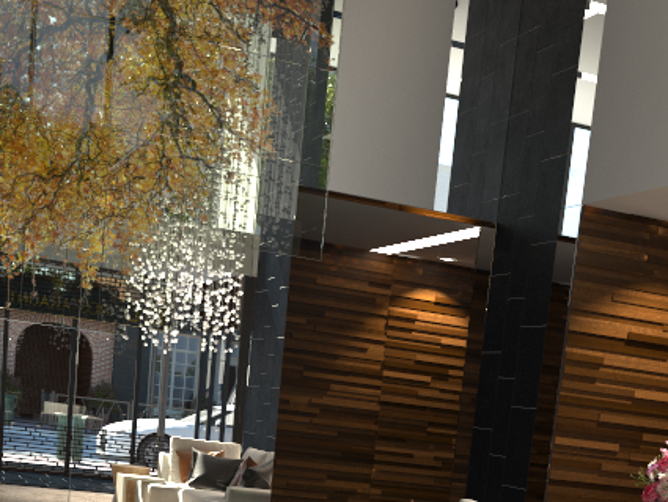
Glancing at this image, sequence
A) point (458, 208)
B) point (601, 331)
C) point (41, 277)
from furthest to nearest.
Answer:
point (458, 208) → point (601, 331) → point (41, 277)

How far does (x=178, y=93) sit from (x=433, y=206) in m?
2.25

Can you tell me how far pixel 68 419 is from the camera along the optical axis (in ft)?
31.4

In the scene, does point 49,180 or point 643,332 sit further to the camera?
point 643,332

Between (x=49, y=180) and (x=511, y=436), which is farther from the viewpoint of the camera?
(x=511, y=436)

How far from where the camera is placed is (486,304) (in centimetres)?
1055

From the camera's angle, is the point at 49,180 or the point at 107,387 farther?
the point at 107,387

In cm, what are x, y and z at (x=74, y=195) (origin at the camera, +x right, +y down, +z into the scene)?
(-152, -28, 878)

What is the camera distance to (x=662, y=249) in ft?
31.0

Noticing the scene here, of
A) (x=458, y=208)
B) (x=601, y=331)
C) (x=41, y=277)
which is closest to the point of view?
(x=41, y=277)

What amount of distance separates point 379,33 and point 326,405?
3942mm

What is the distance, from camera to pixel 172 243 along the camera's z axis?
29.3 ft

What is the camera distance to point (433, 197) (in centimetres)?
1046

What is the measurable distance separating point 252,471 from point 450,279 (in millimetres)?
4284

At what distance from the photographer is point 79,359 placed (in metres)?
9.61

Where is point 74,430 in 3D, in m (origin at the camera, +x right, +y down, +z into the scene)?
(-1.77, 1.19, 9.56)

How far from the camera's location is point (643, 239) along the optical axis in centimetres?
940

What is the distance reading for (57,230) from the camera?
8732mm

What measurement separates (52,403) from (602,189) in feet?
12.8

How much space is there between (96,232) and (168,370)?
1349 mm

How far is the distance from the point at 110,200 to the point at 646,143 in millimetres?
3227

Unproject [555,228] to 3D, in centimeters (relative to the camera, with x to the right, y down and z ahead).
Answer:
(150, -16, 962)

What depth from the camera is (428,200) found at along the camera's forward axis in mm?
10449
